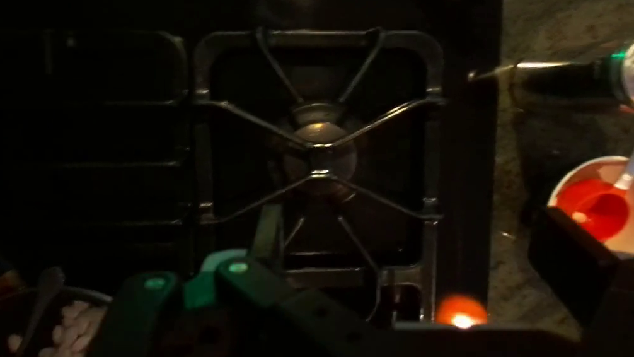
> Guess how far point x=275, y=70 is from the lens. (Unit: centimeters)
roughly 41.2 cm
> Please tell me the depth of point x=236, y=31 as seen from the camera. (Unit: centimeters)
roughly 41.1 cm
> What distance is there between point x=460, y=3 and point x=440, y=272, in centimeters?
roughly 26.1 cm
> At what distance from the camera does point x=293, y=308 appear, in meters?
roughly 0.092 m
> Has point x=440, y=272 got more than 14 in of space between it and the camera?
yes
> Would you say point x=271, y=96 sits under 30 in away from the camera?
yes
